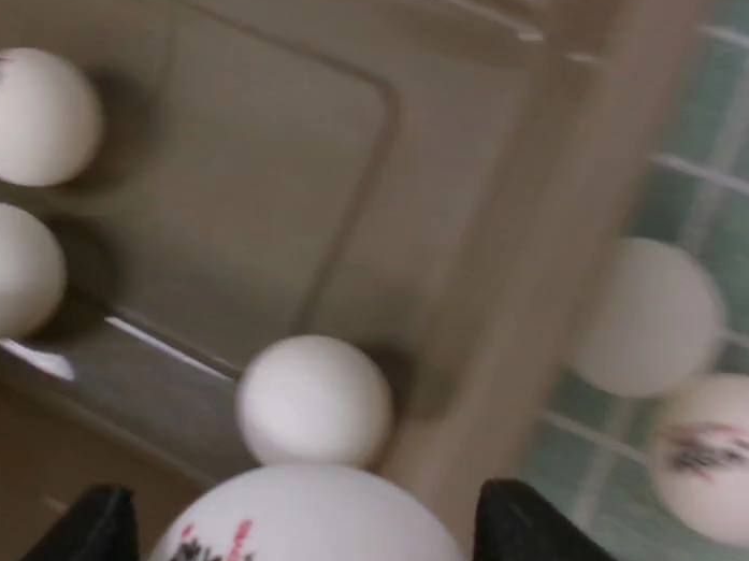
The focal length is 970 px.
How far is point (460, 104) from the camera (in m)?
0.292
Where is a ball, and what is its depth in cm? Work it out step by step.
Location: (28, 108)
Edge pixels: (27, 48), (27, 185)
Span in pixels = 185 - 48 = 137 px
Actual span: about 4.0 cm
Distance = focal length * actual span / span in pixels = 970 * 4.0 / 137 = 28.3 cm
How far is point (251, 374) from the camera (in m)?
0.259
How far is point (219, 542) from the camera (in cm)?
9.4
